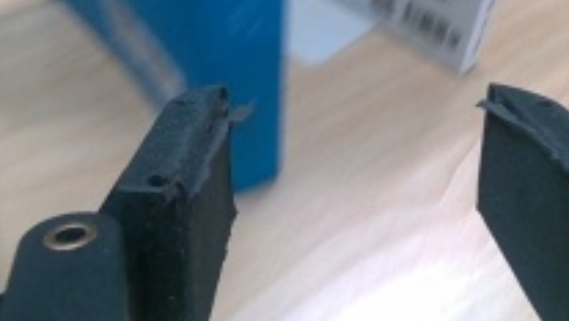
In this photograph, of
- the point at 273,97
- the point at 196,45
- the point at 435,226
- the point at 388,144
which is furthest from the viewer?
the point at 388,144

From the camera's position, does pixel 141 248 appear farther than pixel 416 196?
No

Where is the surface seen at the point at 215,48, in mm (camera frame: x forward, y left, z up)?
(173, 20, 33)

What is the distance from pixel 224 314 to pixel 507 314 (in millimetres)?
98

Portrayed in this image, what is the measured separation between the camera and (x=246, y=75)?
18.8 cm

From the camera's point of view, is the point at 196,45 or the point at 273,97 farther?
the point at 273,97

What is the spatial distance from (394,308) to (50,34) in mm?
205

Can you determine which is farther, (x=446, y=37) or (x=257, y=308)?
(x=446, y=37)

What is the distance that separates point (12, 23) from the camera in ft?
0.96

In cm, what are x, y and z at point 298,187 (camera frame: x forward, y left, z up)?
(24.0, -0.6, -1.0)

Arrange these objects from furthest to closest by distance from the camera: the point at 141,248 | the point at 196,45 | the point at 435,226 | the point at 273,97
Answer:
the point at 435,226 > the point at 273,97 > the point at 196,45 > the point at 141,248

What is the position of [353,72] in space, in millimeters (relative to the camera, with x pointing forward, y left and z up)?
(281, -33, 42)

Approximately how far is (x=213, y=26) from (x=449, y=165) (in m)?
0.13

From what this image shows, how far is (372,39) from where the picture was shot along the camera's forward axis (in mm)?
295

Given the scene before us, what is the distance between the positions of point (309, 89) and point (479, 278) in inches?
4.32

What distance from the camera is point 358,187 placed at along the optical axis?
0.791 feet

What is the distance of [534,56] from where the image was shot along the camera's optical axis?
11.58 inches

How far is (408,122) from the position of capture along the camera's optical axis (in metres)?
0.26

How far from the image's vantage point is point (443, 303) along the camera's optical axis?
8.41 inches

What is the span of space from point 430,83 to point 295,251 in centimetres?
11.0

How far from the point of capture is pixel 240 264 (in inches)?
8.62

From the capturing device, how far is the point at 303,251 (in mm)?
223

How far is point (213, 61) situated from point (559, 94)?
183mm
